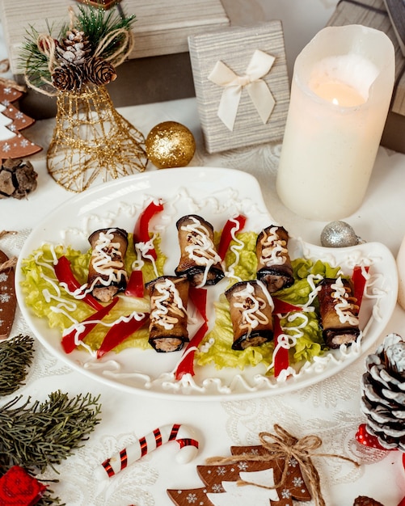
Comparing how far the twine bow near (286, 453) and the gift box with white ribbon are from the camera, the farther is the gift box with white ribbon.
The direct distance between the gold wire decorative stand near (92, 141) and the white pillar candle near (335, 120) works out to 0.194 metres.
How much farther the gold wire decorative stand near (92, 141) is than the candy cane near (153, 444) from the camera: 0.140 metres.
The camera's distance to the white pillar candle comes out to 0.662 metres.
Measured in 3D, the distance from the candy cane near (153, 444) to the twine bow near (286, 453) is 0.083 metres.
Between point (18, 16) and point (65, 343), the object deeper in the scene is point (18, 16).
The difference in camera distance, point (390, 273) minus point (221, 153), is -0.122 metres.
